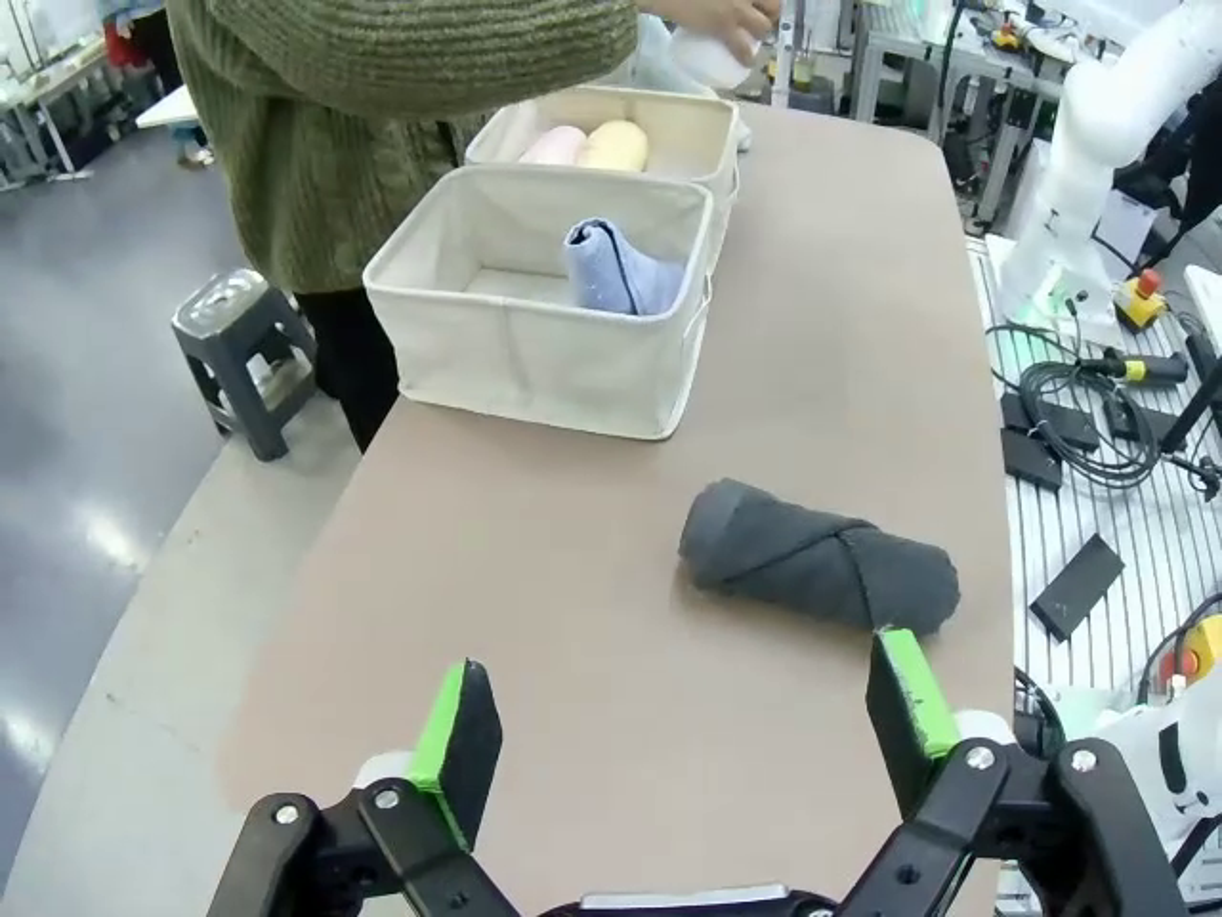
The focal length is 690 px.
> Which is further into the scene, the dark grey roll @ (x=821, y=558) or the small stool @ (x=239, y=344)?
The small stool
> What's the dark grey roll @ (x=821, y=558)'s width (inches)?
3.0 inches
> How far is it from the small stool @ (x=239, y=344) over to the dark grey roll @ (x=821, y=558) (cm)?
155.6 centimetres
